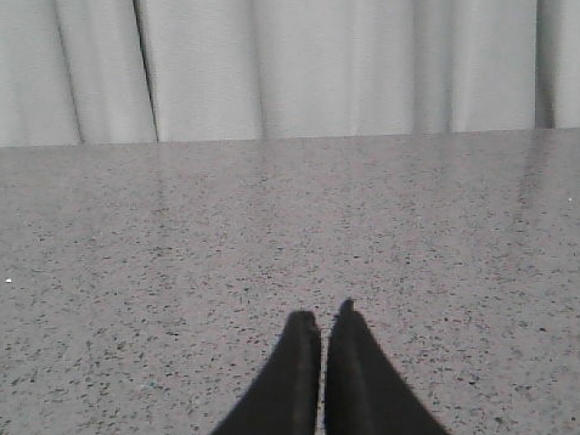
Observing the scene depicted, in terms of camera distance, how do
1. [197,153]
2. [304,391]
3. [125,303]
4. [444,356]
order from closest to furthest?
[304,391], [444,356], [125,303], [197,153]

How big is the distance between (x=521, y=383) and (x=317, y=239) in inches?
6.54

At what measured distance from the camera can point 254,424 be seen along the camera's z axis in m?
0.077

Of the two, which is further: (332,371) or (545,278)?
(545,278)

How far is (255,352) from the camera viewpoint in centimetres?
28.4

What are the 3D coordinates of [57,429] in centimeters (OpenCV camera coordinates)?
(-8.9, 8.1, 24.5)

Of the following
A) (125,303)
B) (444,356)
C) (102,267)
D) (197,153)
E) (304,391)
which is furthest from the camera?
(197,153)

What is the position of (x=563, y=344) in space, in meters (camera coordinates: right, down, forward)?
(0.129, 0.060, 0.281)

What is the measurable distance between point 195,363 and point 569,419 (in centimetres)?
15.9

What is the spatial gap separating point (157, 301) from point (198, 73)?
0.312 m

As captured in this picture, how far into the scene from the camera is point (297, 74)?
0.605m

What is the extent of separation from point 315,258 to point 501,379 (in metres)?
0.139

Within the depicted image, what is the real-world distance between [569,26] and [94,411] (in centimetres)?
56.6

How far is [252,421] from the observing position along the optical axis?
7.8cm

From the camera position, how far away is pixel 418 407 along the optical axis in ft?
0.267

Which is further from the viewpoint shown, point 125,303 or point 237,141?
point 237,141

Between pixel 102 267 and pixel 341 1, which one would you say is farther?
pixel 341 1

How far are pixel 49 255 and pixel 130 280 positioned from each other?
0.066 meters

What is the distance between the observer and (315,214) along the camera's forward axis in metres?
0.431

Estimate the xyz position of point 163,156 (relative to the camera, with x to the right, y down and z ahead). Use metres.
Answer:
(-0.117, -0.057, 0.562)

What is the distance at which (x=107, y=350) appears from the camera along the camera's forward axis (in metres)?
0.290

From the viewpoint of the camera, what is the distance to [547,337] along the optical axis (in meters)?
0.287

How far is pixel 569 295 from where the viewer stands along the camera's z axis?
31.9 centimetres
